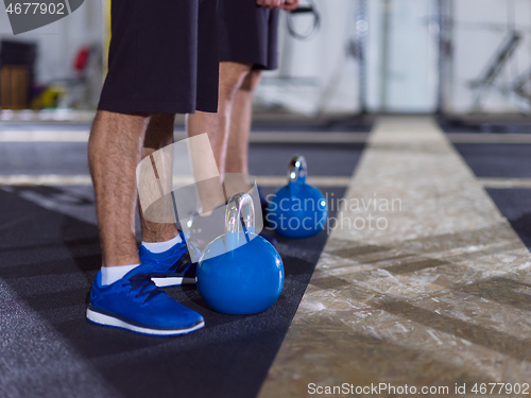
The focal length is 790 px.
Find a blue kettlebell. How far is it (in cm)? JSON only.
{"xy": [240, 264], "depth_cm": 184.4}
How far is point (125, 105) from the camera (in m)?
1.80
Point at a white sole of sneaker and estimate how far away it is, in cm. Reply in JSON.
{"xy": [134, 327], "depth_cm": 179.0}
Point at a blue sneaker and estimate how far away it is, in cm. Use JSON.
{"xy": [140, 307], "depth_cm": 179.6}
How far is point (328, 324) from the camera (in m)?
1.84
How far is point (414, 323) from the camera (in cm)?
184.5
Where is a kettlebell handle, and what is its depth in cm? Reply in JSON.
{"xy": [240, 212], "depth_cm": 187.1}
